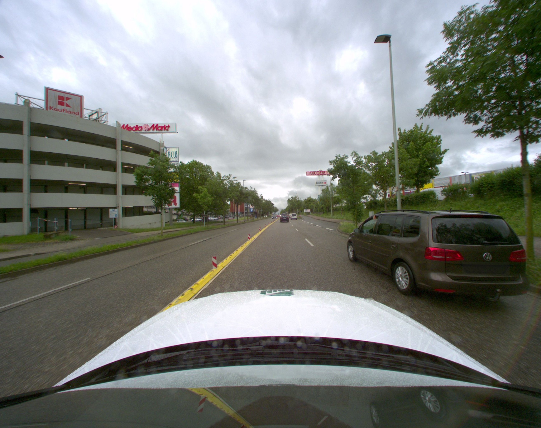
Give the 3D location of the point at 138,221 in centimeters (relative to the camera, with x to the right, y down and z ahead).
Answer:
(-1882, 118, 2812)

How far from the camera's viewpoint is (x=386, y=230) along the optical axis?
453 cm

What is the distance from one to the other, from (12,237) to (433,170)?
4352 cm

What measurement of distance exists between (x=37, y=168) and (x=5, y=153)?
3.56 meters

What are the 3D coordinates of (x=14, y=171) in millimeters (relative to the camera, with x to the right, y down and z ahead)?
(-25586, -3991, 19929)

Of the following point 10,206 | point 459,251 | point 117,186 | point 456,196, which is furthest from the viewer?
point 117,186

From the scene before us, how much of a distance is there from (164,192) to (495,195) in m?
24.2

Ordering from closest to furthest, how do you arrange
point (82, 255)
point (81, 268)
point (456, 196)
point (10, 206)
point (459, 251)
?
point (459, 251)
point (81, 268)
point (82, 255)
point (456, 196)
point (10, 206)

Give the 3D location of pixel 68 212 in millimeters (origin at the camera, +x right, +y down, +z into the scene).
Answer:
(-28338, 10, 27855)

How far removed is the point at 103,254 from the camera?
380 inches

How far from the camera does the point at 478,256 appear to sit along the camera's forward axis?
273cm

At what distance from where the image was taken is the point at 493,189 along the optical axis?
1441cm

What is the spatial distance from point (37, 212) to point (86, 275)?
26150mm

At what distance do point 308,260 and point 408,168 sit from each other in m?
20.9

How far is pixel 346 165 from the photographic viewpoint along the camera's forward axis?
14597 millimetres

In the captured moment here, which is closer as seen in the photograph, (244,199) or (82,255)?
(82,255)

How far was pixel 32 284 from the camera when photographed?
17.8 feet

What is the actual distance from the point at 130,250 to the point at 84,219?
23141 mm

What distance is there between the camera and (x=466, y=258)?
111 inches

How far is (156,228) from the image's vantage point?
90.6ft

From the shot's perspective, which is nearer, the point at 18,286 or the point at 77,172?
the point at 18,286

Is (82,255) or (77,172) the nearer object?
(82,255)

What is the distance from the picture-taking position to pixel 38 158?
904 inches
